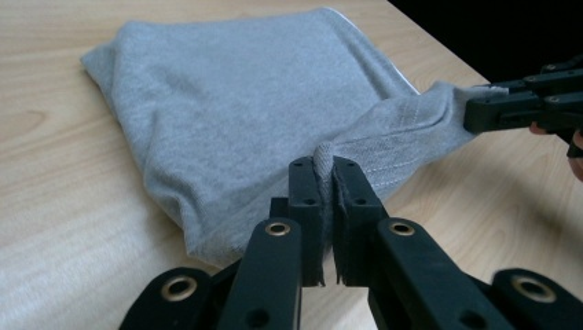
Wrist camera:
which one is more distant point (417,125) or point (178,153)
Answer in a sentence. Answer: It would be point (417,125).
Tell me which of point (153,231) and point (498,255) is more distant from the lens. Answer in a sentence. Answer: Point (498,255) is the more distant one.
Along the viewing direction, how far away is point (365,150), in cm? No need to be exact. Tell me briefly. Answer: Depth: 16 cm.
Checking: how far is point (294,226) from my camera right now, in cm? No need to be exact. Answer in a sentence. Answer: Its depth is about 7 cm.
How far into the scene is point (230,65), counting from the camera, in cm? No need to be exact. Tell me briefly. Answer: Roughly 21 cm.
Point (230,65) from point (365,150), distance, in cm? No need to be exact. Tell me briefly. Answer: Best guess: 11 cm.
